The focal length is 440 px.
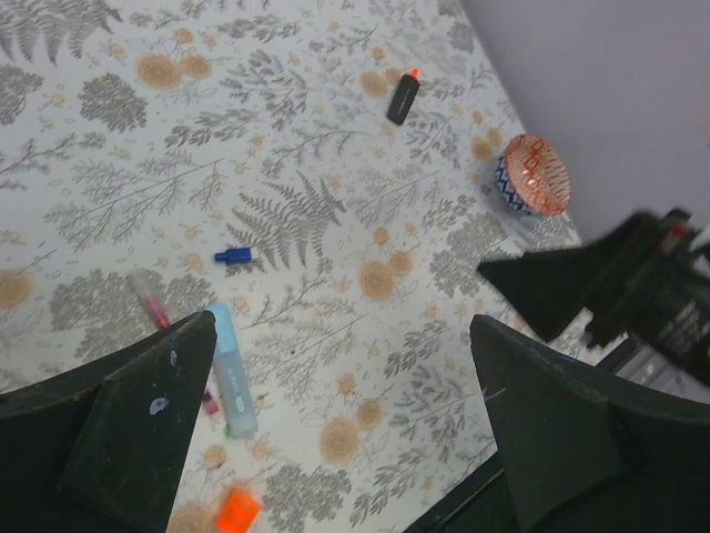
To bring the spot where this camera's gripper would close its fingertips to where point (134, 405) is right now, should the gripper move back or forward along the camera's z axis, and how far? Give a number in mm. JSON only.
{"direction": "back", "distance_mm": 55}

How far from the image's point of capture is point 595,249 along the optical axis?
0.854ft

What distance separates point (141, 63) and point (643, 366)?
2.556 ft

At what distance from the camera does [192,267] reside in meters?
0.402

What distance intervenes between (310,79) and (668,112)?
18.30 inches

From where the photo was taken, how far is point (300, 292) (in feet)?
1.450

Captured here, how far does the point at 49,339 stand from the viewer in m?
0.339

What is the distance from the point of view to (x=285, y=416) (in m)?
0.403

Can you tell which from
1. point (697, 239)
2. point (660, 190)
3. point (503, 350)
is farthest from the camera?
point (660, 190)

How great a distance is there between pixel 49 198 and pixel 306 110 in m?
0.279

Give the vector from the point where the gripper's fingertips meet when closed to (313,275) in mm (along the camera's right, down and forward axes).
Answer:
(-33, -12, 304)

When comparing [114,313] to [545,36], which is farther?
[545,36]

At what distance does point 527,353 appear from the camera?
0.104 m

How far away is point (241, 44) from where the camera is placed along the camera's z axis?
1.613 ft

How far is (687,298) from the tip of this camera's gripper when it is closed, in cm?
22.8

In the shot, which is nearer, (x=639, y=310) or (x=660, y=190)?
(x=639, y=310)

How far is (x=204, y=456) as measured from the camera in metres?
0.365

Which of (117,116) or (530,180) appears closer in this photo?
(117,116)

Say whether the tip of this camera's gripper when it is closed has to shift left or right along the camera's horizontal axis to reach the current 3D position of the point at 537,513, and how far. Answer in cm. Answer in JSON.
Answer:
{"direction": "right", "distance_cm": 4.5}

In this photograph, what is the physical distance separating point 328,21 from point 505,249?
379 millimetres

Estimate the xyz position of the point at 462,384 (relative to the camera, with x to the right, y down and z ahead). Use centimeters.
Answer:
(13.3, 13.1, 49.9)

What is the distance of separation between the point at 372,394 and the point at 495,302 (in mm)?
214

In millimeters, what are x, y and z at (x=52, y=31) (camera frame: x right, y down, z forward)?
(-276, -224, 404)

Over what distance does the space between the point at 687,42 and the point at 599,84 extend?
0.344 ft

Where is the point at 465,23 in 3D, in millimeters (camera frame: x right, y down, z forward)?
(190, -393, 687)

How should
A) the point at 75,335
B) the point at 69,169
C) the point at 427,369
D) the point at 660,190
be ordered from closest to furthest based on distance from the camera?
the point at 75,335 → the point at 69,169 → the point at 427,369 → the point at 660,190

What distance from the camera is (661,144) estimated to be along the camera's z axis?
22.69 inches
